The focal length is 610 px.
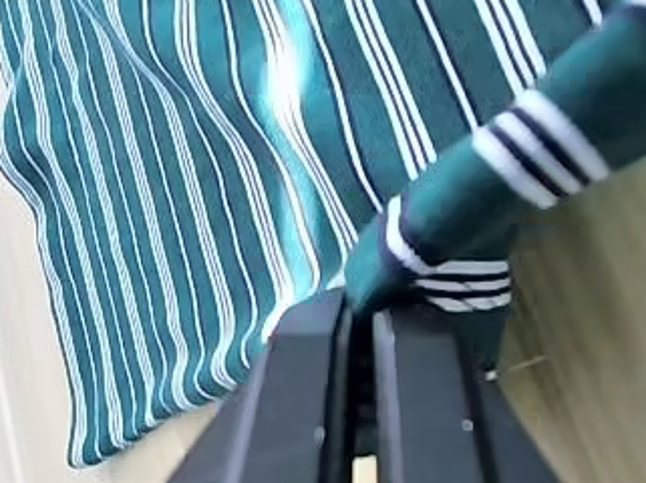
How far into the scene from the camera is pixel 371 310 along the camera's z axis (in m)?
0.084

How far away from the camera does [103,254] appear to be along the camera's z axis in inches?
10.67

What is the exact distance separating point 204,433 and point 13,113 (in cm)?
31.6

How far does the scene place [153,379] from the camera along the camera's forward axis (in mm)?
242

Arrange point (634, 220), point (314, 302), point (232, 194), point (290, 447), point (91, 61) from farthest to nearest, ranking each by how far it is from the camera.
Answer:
point (91, 61)
point (232, 194)
point (634, 220)
point (314, 302)
point (290, 447)

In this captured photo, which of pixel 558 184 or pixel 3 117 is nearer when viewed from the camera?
pixel 558 184

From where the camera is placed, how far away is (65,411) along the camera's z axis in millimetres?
306

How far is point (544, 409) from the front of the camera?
127 millimetres

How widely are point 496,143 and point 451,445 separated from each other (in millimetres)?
38

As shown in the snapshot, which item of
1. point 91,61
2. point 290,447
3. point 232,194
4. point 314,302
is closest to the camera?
point 290,447

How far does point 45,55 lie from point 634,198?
279mm

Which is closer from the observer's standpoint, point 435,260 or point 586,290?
point 435,260

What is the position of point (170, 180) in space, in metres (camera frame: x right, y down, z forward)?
(-0.056, -0.023, 0.229)

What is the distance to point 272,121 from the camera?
0.165 meters

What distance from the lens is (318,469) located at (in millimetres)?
61

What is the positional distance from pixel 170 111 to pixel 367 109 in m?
0.110

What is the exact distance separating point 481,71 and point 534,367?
0.064m

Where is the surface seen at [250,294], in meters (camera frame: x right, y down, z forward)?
(-0.023, 0.017, 0.192)

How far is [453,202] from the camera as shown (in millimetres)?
79

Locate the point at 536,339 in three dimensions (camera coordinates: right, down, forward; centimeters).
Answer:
(4.6, 2.1, 12.8)

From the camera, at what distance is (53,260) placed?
0.307 m

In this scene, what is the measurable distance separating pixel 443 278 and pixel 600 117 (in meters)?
0.029

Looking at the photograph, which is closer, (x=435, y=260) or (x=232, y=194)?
(x=435, y=260)
